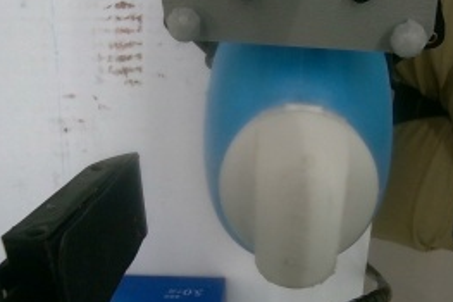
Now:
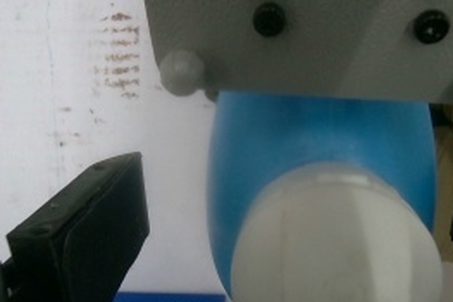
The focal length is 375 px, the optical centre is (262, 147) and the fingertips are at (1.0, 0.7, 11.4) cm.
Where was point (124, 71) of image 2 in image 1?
[128, 59]
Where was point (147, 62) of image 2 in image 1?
[149, 50]
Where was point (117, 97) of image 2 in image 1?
[121, 84]
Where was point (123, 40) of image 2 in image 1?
[126, 28]
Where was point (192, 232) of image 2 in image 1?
[193, 217]
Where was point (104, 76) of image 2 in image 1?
[107, 64]
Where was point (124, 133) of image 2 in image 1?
[128, 119]
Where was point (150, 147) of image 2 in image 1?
[153, 134]
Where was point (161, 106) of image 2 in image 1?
[163, 93]
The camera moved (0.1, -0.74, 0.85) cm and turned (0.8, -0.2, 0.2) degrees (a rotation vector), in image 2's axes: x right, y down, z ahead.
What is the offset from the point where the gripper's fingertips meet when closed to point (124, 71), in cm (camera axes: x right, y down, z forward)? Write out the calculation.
Match in image 1: (128, 59)
Lens distortion: small
With the camera's turn undone = (128, 59) rotated by (-0.8, 0.2, -0.2) degrees = (130, 65)
Shift in x = 130 - 124 = 6 px, too small to triangulate
Depth ~ 32.7 cm
Right of the camera = (x - centre x) * depth / focal length = (124 - 262) * 32.7 / 375 = -12.0 cm
Down from the camera = (y - centre y) * depth / focal length = (71 - 147) * 32.7 / 375 = -6.6 cm
From the fingertips = (right, down, depth) - fingertips = (-12.0, -6.6, 32.7) - (1.0, 0.7, 11.4) = (-13.0, -7.3, 21.3) cm
Between the fingers? no
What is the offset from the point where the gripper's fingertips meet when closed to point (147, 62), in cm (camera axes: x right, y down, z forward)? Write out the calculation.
Match in image 1: (149, 50)
Lens distortion: small
With the camera's turn undone = (149, 50) rotated by (-0.8, 0.2, -0.2) degrees = (150, 56)
Shift in y = 56 - 62 = -6 px, too small to triangulate
Depth ~ 32.6 cm
Right of the camera = (x - centre x) * depth / focal length = (147 - 262) * 32.6 / 375 = -10.0 cm
Down from the camera = (y - centre y) * depth / focal length = (62 - 147) * 32.6 / 375 = -7.4 cm
From the fingertips = (right, down, depth) - fingertips = (-10.0, -7.4, 32.6) - (1.0, 0.7, 11.4) = (-11.0, -8.1, 21.2) cm
Between the fingers? no
